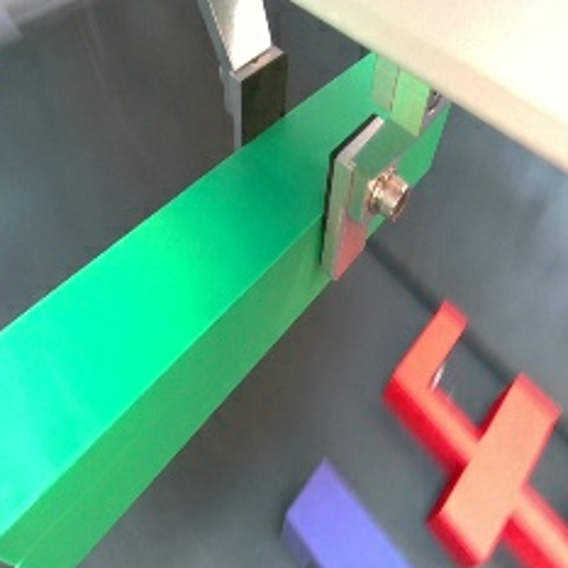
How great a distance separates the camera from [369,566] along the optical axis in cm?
18.6

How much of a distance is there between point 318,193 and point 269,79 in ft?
0.142

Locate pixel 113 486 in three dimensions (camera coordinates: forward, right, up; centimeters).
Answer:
(12.2, -5.6, -4.9)

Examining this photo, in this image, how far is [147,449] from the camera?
129 millimetres

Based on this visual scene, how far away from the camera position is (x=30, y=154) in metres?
0.211

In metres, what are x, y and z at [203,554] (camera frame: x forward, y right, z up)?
(0.243, -0.052, -0.131)

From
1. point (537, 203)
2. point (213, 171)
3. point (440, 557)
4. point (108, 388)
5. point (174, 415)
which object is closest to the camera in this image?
point (108, 388)

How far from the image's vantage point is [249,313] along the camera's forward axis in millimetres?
141

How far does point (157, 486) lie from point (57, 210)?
0.150 metres

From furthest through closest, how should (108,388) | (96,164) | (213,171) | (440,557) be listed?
(440,557), (96,164), (213,171), (108,388)

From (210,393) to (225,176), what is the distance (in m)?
0.066

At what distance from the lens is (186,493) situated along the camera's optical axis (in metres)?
0.258

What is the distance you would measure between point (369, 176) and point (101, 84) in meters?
0.187

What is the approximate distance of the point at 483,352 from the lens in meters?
0.315

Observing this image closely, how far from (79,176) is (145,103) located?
5.6 cm

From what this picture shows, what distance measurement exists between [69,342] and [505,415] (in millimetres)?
271

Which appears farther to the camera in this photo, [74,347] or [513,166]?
[513,166]

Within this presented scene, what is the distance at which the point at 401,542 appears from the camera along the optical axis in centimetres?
25.4

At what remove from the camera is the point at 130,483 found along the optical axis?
13.0cm

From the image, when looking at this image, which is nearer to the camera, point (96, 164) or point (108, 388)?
point (108, 388)

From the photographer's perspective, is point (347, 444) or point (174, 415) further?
point (347, 444)

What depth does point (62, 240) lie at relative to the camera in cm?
21.8

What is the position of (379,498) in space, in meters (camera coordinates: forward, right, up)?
(0.265, 0.066, -0.112)
